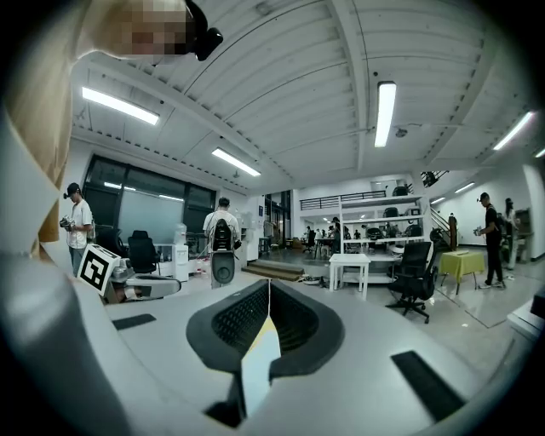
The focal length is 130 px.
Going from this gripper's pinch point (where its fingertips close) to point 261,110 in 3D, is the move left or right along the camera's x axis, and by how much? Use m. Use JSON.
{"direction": "left", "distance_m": 0.140}

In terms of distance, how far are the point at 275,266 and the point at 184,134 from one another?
4119mm

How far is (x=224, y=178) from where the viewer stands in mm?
4128

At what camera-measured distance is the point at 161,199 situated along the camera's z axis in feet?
9.631

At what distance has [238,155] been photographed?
2854mm

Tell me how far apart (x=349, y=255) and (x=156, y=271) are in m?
4.200

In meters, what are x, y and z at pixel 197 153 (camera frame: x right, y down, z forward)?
(-1.746, -1.510, 2.689)

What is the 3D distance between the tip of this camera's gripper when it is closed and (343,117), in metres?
2.523

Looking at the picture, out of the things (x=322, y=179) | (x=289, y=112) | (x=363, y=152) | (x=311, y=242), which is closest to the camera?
(x=289, y=112)

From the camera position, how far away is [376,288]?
2031 millimetres

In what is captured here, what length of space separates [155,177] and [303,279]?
4818 mm

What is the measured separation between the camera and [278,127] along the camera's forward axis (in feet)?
6.532

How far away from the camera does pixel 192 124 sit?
1794mm

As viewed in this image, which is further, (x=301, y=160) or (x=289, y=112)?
(x=301, y=160)

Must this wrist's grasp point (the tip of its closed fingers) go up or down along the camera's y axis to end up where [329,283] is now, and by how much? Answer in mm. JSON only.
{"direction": "down", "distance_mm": 1409}

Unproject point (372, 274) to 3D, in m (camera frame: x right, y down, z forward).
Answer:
(2.399, 1.372, 2.428)

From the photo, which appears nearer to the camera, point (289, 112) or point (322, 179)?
point (289, 112)

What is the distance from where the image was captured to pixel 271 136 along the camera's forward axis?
2228 mm

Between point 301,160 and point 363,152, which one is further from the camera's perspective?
point 301,160

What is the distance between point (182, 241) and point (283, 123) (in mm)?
3278

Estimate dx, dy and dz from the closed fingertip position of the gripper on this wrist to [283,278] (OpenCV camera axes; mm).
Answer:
(350, 1538, 3031)

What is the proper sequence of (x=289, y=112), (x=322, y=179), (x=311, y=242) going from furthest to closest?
(x=311, y=242), (x=322, y=179), (x=289, y=112)

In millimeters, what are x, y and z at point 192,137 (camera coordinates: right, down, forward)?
(-1575, -1584, 2117)

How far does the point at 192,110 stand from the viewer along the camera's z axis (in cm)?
134.3

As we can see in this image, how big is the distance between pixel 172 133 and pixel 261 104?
5.939 ft

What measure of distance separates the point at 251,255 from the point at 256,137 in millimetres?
3598

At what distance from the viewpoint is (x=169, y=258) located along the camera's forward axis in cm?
280.4
